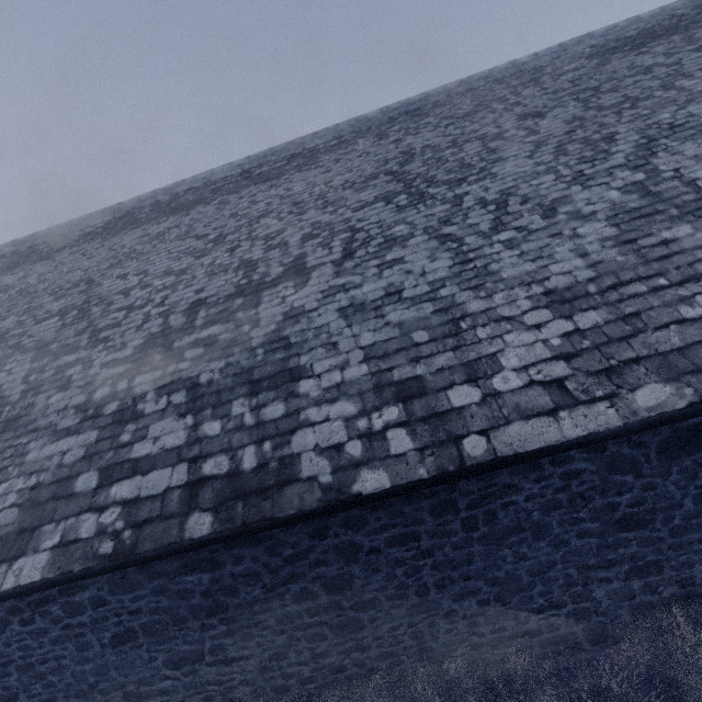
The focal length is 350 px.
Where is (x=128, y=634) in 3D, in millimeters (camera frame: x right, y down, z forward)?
(-2781, 3550, 4395)

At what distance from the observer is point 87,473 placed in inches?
187

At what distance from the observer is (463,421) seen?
394cm

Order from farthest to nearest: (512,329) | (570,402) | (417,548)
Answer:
(512,329)
(417,548)
(570,402)

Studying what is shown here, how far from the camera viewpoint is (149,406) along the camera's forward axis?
5.18 meters

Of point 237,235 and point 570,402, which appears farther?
point 237,235

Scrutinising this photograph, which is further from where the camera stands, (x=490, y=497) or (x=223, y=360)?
(x=223, y=360)

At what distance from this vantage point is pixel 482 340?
447 centimetres

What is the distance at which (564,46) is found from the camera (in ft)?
28.3

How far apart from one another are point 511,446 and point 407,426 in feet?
3.63

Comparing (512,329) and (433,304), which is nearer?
(512,329)

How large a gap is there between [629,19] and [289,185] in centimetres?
921

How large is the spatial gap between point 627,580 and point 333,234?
21.3 feet

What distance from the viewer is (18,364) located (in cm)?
675

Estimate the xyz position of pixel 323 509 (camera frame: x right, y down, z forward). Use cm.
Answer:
(-30, 171, 380)

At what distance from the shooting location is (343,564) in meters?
4.12

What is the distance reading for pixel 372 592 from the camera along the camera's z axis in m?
4.19

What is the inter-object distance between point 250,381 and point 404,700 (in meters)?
4.24

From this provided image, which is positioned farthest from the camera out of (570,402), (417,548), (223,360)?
(223,360)

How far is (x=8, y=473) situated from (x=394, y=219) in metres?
7.23

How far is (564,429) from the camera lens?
3.63 metres

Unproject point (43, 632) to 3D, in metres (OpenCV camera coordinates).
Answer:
(-3.88, 3.54, 4.42)

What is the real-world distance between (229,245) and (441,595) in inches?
277
